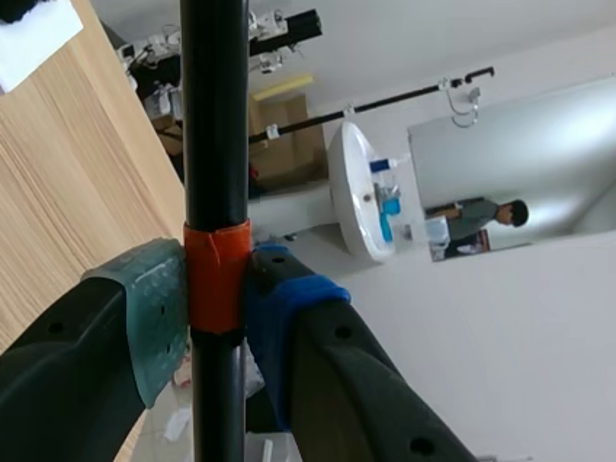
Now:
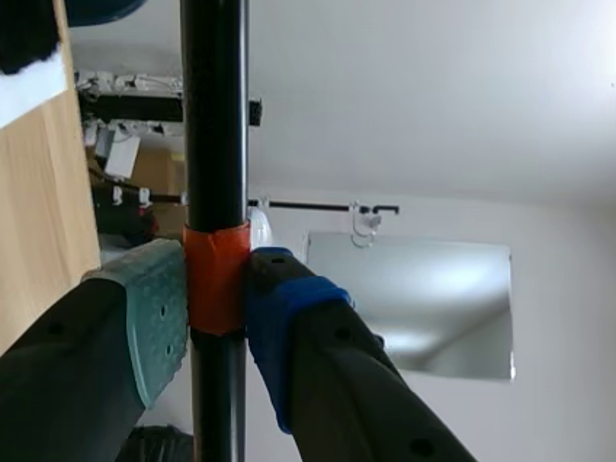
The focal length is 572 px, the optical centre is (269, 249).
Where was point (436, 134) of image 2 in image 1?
out of view
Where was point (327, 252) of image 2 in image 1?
[431, 143]
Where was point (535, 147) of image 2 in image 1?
out of view
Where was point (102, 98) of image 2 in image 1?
[161, 62]
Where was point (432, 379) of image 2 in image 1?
[582, 244]
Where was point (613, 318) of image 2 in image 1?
out of view
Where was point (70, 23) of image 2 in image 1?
out of view
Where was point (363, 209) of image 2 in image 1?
[455, 83]
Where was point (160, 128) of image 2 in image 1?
hidden
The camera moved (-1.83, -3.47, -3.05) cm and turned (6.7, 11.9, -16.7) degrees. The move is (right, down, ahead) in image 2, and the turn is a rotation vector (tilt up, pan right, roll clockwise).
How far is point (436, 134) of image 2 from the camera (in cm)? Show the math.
In image 1: out of view, so can't triangulate
Depth by eye ~ 218.7 cm
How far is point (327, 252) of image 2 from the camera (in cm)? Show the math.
In image 1: (431, 143)
Lens distortion: small
With the camera's turn undone = (431, 143) rotated by (-6.7, -11.9, 16.7) degrees = (321, 245)
Parallax in y = 245 - 252 = -7 px, too small to triangulate
Depth by eye ~ 274.3 cm
